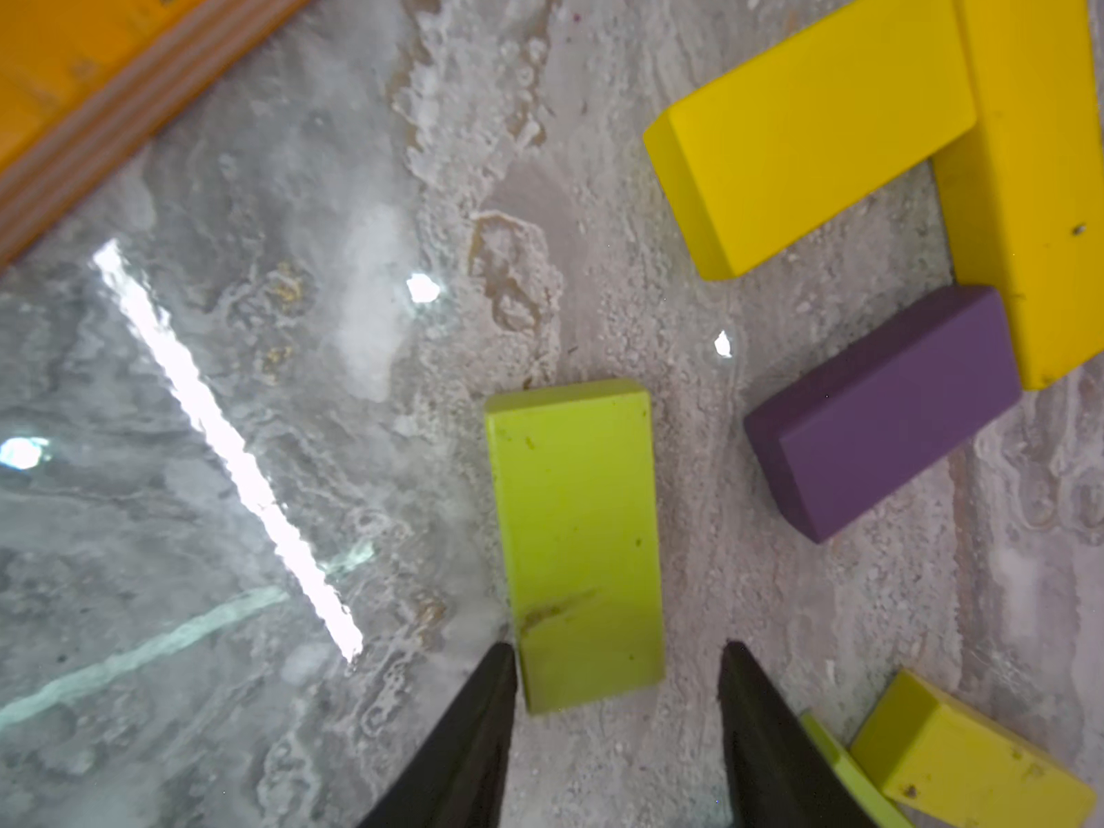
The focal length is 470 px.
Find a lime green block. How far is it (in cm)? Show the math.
Position in the image: (576, 546)
Edges: (503, 556), (657, 535)
Span in pixels = sqrt((657 - 503)^2 + (556 - 535)^2) = 155 px
True span: about 2.9 cm
Depth = focal length * true span / span in pixels = 470 * 2.9 / 155 = 8.8 cm
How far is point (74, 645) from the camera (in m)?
0.09
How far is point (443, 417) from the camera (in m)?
0.09
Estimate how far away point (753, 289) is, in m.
0.10
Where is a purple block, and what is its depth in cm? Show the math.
Position in the image: (882, 409)
Edges: (770, 489), (1007, 320)
Span in pixels = sqrt((1007 - 770)^2 + (489 - 320)^2) = 291 px
True span: about 6.3 cm
Depth = focal length * true span / span in pixels = 470 * 6.3 / 291 = 10.2 cm
